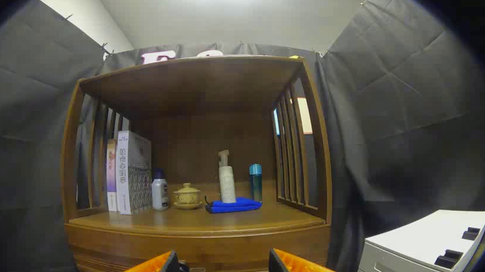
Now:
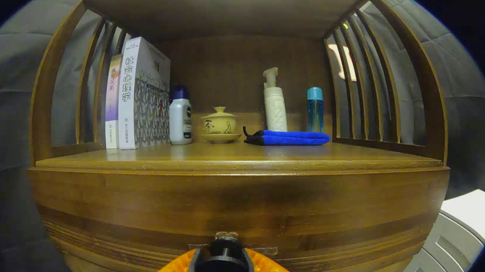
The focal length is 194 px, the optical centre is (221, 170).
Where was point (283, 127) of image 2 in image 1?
[232, 196]
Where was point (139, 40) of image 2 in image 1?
[128, 133]
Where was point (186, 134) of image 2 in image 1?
[164, 204]
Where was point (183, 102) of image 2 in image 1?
[161, 182]
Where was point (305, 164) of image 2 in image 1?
[218, 232]
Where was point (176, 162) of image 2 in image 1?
[156, 228]
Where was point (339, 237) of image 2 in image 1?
[243, 267]
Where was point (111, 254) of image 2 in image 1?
out of view
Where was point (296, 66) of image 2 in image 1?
[247, 136]
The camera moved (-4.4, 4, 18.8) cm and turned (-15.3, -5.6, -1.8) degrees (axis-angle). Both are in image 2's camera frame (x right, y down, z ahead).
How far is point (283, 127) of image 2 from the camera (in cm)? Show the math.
In image 1: (232, 196)
Lens distortion: too large to triangulate
Depth by eye ≈ 38.7 cm
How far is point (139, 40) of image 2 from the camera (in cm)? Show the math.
In image 1: (128, 133)
Lens distortion: too large to triangulate
Depth by eye ≈ 25.5 cm
